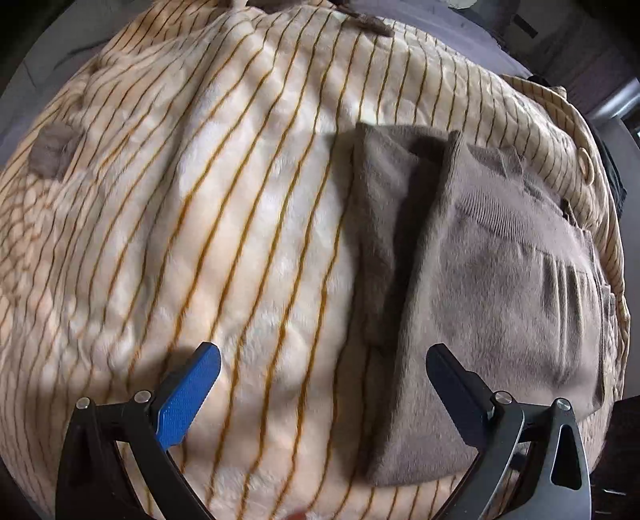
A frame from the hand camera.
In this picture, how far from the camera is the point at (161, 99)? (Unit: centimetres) 12.5
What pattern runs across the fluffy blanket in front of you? Thin brown stripes
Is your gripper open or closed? Open
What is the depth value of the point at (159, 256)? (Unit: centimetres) 11.0
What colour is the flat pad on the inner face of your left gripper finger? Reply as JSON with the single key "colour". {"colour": "blue"}
